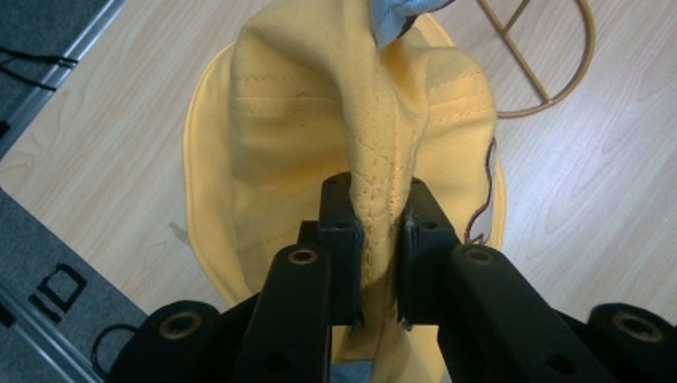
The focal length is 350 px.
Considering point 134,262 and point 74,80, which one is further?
point 74,80

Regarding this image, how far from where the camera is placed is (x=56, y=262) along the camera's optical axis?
101.3 centimetres

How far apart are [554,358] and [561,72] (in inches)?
13.73

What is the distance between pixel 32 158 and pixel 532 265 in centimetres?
50.2

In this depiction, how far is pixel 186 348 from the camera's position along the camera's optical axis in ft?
0.173

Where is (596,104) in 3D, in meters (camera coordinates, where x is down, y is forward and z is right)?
(-0.080, 0.313, 0.234)

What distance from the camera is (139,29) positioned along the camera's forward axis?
36.2cm

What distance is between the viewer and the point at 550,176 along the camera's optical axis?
31.0cm

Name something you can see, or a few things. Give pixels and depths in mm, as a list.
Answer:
- hat [288, 128]: 144 mm

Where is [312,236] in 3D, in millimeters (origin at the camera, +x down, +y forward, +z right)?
(12, 89, -7)

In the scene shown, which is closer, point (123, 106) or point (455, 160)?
point (455, 160)

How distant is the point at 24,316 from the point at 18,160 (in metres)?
0.956

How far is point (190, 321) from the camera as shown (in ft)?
0.197

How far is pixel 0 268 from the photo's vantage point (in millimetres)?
1027

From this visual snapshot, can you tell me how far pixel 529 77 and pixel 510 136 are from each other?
0.059 meters

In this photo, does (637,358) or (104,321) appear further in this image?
(104,321)

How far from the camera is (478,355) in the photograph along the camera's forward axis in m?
0.061

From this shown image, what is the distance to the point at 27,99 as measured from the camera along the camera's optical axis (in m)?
1.079
